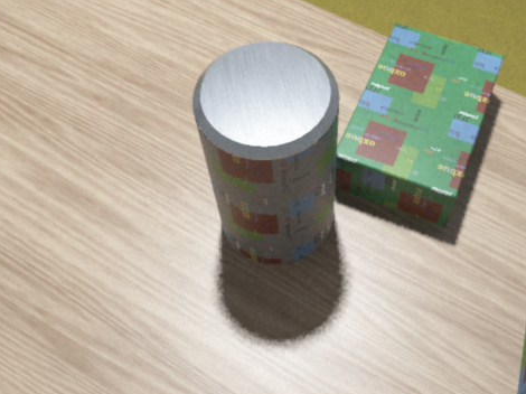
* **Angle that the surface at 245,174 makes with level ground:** 90°
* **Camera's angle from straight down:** 29°
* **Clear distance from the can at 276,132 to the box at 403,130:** 5 mm
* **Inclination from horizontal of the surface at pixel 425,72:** 0°
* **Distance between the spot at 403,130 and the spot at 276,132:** 122 mm
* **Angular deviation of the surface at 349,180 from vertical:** 0°
